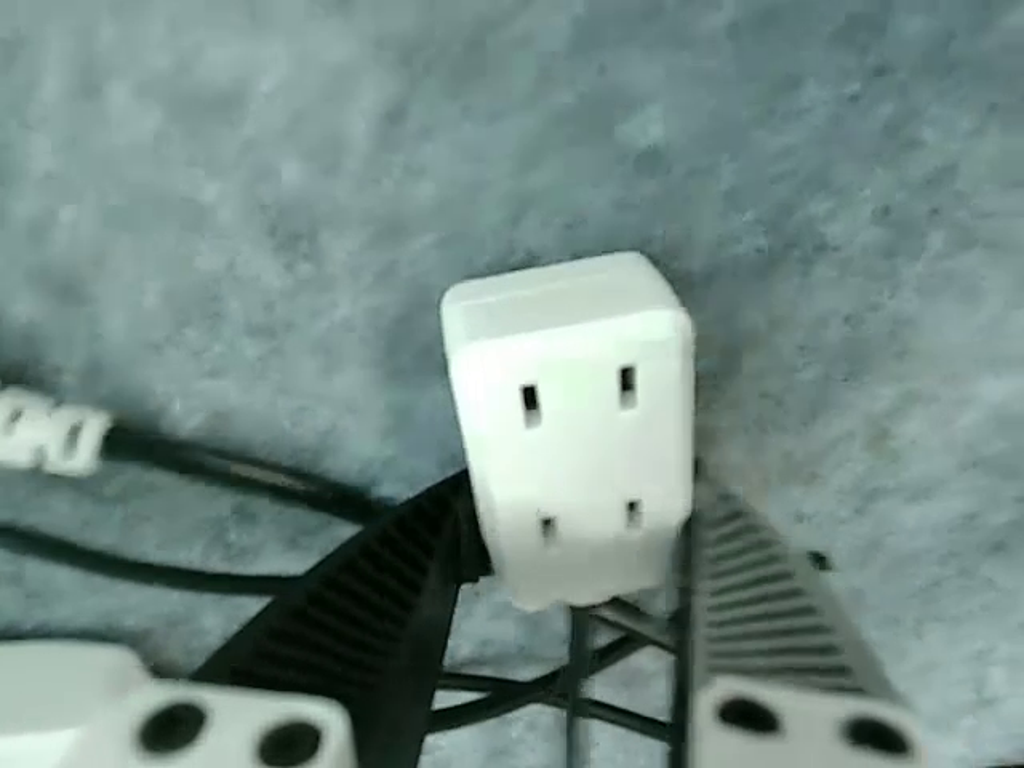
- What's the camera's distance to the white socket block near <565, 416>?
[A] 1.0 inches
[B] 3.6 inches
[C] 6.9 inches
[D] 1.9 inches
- [B] 3.6 inches
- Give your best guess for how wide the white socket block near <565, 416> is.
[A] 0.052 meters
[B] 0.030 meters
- [B] 0.030 meters
